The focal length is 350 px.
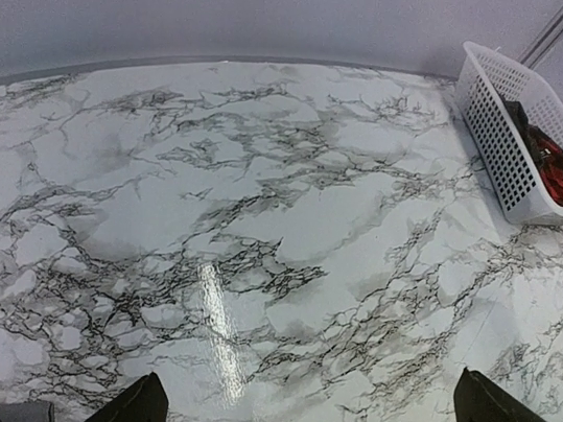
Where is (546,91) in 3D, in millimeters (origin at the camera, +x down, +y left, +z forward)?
(-252, -541, 553)

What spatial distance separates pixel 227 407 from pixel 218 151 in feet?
0.872

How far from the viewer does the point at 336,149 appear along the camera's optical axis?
0.437m

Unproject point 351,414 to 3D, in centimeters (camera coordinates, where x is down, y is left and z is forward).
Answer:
(19.0, -6.3, 28.7)

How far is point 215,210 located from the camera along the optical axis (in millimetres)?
356

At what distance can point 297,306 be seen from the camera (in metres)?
0.328

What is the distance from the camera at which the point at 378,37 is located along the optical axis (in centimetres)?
51.9

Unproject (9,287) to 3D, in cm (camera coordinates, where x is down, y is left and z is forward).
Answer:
(7.1, 26.0, 26.3)

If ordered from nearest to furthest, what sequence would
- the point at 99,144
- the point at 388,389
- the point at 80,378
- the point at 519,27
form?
the point at 80,378 → the point at 388,389 → the point at 99,144 → the point at 519,27

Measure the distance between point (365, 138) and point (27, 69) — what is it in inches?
19.38

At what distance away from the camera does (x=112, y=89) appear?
39.9 centimetres

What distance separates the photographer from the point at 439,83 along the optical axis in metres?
0.594

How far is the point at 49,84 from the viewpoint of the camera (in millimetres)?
380

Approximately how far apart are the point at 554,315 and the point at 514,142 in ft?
0.882

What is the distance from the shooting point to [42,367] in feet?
0.790

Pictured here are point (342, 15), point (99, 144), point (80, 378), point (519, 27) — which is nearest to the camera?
point (80, 378)

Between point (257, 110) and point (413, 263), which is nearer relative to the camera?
point (413, 263)

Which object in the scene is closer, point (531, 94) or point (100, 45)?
point (100, 45)

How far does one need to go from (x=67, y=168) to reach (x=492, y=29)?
2.394 feet

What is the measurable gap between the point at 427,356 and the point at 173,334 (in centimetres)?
25.8

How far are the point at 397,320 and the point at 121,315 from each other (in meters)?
0.272

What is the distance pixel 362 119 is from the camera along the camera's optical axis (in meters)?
0.479

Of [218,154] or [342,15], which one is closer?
[218,154]
